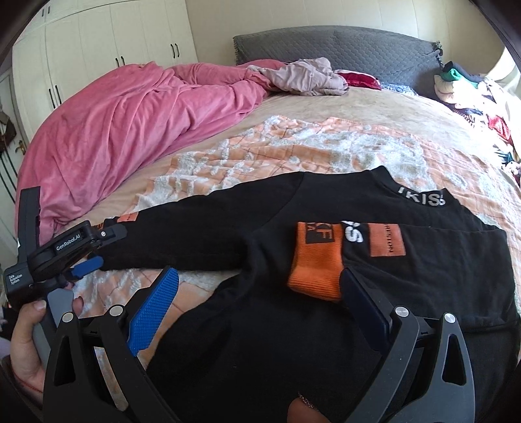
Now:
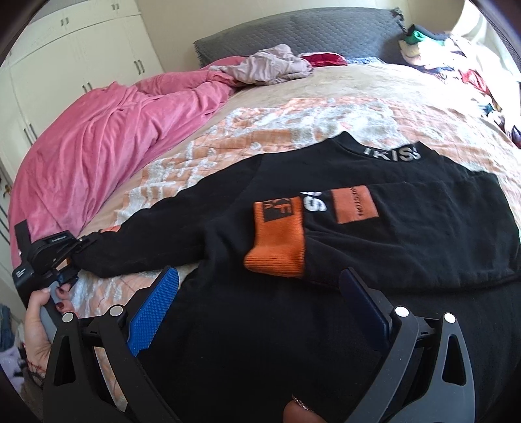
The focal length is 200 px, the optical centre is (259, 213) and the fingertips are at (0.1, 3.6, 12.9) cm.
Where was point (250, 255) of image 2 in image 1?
[294, 275]
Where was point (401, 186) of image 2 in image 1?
[426, 230]
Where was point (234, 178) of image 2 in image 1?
[274, 190]
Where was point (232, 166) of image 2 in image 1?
[273, 178]
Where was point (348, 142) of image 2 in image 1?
[385, 177]
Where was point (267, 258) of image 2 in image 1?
[311, 280]
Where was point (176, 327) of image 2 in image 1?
[208, 334]
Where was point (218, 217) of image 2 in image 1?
[260, 229]
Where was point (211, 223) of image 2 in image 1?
[253, 234]
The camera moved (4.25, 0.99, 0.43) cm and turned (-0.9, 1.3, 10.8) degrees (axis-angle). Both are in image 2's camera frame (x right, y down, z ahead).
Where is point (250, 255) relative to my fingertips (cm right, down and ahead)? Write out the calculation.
Same point in image 1: (294, 275)
Lens distortion: small
Without the rotation = (294, 275) rotated by (0.9, -1.3, -10.8) degrees = (300, 264)
Parallax in x = 300 - 250 = 50 px
Pixels from centre = 300 - 259 = 41 px
Depth = (focal length × move right - pixels from centre × move ahead) / parallax = (200 × 4.25 - 41 × 0.43) / 50 = (850 - 17.63) / 50 = 832.37 / 50 = 16.6 cm
Right of the camera = (x - centre x) × depth / focal length = (250 - 259) × 16.6 / 200 = -0.7 cm
Down from the camera = (y - centre y) × depth / focal length = (255 - 213) × 16.6 / 200 = 3.5 cm
From the fingertips = (right, down, depth) - fingertips = (-0.7, 3.5, 16.6) - (0.1, 3.6, 12.9) = (-0.8, -0.1, 3.7) cm
Would closing now pinch that exact spot? no
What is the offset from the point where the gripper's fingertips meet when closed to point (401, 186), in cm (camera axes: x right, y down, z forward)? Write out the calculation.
Same point in image 1: (426, 230)
Lens distortion: too large to triangulate
Depth by eye ≈ 18.4 cm
Right of the camera ≈ 16.2 cm
Down from the camera ≈ -3.1 cm
From the fingertips = (right, down, depth) - fingertips = (16.2, -3.1, 18.4) - (0.1, 3.6, 12.9) = (16.1, -6.7, 5.5) cm
Would closing now pinch that exact spot? no
